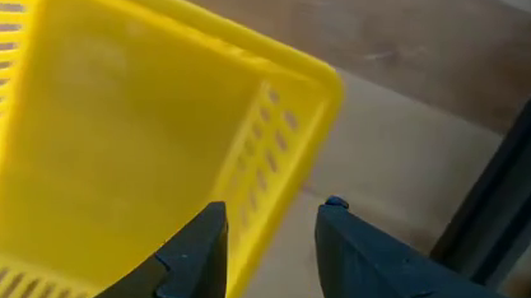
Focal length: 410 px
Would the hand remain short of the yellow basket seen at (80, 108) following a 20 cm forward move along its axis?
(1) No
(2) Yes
(1) No

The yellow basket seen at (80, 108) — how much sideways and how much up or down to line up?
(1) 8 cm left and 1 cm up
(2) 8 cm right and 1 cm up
(1) 8 cm left and 1 cm up

